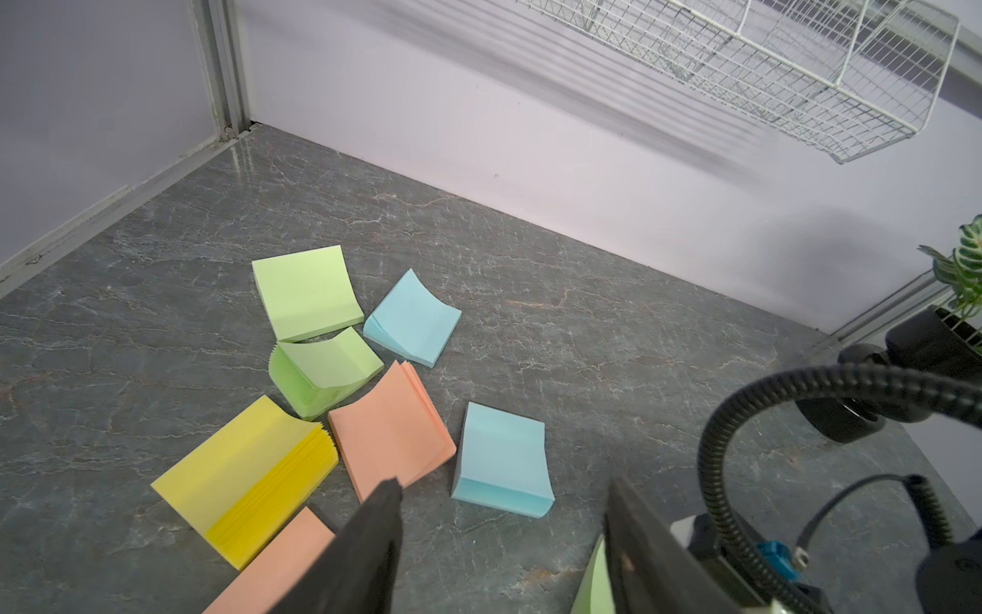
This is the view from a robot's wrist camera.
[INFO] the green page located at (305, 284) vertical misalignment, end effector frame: Down 48 millimeters
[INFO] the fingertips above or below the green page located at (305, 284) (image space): Below
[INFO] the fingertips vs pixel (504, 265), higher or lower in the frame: Lower
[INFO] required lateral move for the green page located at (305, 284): Left
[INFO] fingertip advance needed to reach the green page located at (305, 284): 243 millimeters
